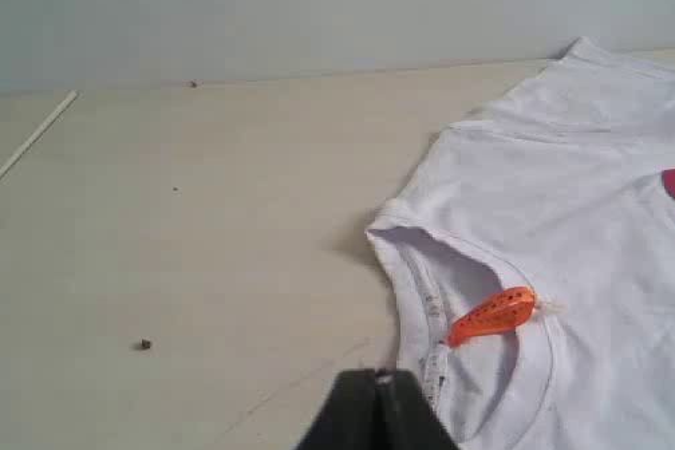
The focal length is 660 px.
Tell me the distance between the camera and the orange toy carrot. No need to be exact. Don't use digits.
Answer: Fourteen inches.
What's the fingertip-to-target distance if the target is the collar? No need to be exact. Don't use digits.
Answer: Ten inches.
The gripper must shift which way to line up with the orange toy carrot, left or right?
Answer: Right.
